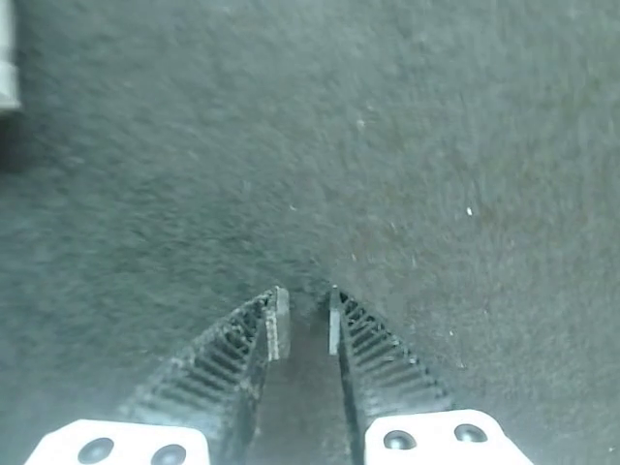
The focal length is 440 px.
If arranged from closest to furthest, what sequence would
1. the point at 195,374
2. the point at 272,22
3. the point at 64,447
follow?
the point at 64,447
the point at 195,374
the point at 272,22

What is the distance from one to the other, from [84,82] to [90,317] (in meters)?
0.065

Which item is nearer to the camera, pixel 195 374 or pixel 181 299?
pixel 195 374

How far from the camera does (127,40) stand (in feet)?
0.391

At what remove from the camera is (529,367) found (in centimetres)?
14.0

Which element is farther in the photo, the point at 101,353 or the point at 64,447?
the point at 101,353

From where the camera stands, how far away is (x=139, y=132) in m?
0.123

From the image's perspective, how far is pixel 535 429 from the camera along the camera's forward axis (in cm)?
14.3

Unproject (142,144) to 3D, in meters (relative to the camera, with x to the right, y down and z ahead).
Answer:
(-0.045, -0.023, 0.124)

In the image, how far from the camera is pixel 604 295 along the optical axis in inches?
5.41

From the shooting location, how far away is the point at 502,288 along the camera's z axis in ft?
0.443

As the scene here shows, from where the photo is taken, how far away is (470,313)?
0.136m

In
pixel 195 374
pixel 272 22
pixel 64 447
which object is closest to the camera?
pixel 64 447

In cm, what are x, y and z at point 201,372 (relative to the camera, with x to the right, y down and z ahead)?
(-2.2, 3.1, 9.2)

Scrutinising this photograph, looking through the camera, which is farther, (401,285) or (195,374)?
(401,285)

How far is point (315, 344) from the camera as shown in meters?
0.131

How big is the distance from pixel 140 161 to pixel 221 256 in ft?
0.115

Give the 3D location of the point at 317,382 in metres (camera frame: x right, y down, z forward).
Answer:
(0.004, 0.048, 0.136)

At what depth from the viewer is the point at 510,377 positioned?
0.140 metres

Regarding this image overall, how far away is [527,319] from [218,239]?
9.8 cm

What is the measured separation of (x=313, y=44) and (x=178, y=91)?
3.9 centimetres

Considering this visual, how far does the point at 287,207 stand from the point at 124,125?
51 mm

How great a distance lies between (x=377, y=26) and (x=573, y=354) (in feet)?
0.384
